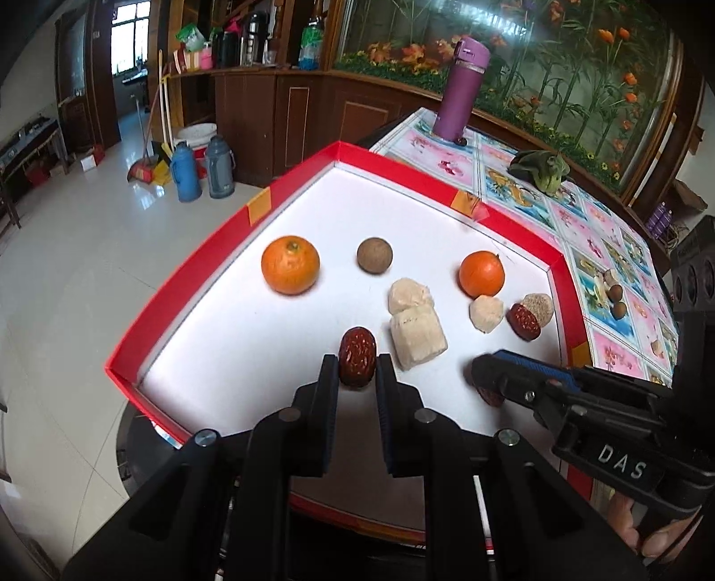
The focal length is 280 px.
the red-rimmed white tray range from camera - 0.121m
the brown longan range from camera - 0.158m
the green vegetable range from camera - 0.364m
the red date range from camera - 0.162m
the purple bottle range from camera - 0.359m
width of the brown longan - 0.022m
